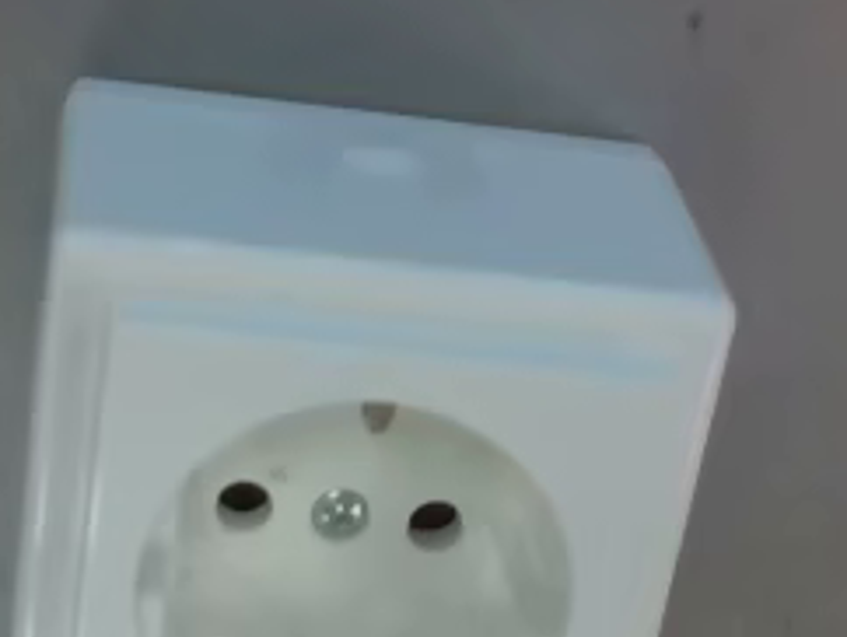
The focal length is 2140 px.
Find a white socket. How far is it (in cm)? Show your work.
Location: (383, 372)
Endpoints: (32, 443), (683, 517)
Apparent size = √((683 − 32)² + (517 − 443)²) = 655 px
True size ≈ 5.9 cm
Distance = focal length × true size ÷ apparent size = 2140 × 5.9 ÷ 655 = 19.3 cm
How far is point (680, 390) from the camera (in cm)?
18.7
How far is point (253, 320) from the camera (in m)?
0.182
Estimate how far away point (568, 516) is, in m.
0.191
